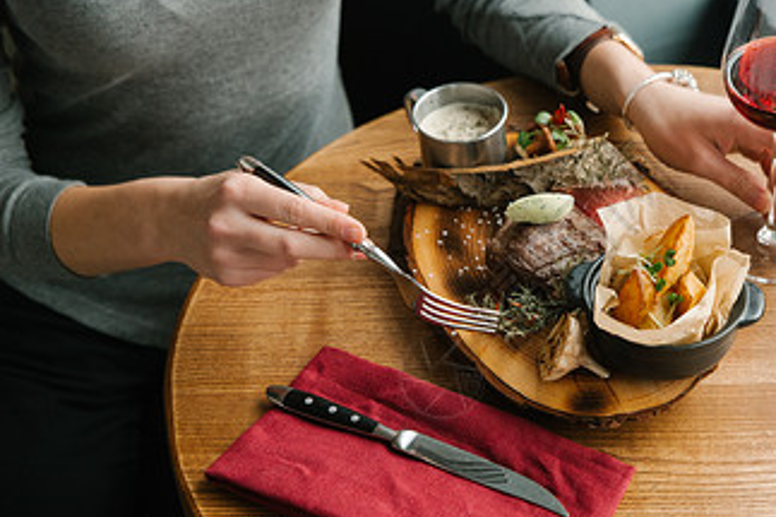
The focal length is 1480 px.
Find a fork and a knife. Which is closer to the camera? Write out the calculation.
Fork: pixel (402, 277), depth: about 102.5 cm
Knife: pixel (416, 446), depth: about 91.5 cm
Comparison: 91.5 < 102.5
Closer: knife
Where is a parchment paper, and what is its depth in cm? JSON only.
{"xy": [707, 258], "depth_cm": 95.2}
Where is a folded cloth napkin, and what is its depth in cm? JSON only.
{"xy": [433, 496], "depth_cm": 89.0}
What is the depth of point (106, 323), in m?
1.190
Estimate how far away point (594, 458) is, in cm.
91.0
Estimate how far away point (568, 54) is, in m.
1.187
